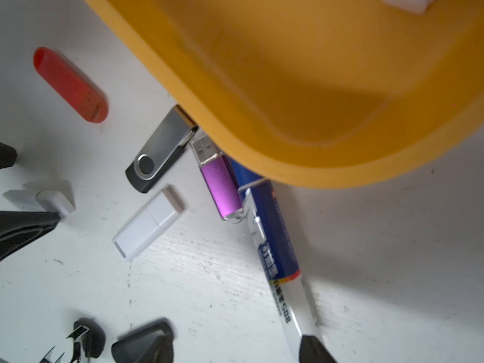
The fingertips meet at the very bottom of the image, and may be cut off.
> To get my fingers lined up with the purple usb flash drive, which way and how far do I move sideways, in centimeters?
1.1 centimeters left.
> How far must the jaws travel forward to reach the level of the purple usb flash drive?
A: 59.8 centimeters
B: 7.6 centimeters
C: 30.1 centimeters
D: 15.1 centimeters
B
